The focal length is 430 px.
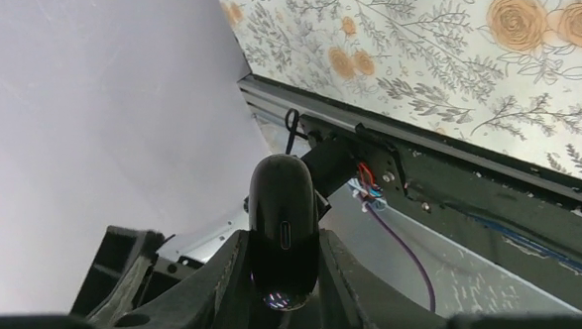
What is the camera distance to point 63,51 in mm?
637

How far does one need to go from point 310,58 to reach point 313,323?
14.24 inches

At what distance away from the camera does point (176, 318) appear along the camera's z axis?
0.069m

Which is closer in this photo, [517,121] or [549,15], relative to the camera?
[549,15]

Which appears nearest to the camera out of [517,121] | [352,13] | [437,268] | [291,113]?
[517,121]

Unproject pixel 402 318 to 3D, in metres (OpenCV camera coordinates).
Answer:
(0.018, 0.026, 0.070)

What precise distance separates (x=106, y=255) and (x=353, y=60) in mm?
309

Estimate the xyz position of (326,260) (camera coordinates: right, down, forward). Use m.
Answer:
(0.009, 0.025, 0.109)

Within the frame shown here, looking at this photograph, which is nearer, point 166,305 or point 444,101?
point 166,305

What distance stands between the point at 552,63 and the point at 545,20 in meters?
0.029

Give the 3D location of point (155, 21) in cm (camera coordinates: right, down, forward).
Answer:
(-21.8, -22.9, 69.2)

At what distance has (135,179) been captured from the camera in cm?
75.7

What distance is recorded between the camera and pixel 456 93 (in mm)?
353

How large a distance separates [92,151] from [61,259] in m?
0.201

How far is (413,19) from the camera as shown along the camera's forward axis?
343 mm

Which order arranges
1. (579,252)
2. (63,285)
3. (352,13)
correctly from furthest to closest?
(63,285) → (352,13) → (579,252)

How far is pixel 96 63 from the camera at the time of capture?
66.6 centimetres

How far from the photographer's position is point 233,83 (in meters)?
0.799

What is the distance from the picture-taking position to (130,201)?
2.510 ft

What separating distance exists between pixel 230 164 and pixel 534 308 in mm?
577

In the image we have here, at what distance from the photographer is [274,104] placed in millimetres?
708

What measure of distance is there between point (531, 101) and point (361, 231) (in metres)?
0.466

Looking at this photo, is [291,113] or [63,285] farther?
[63,285]
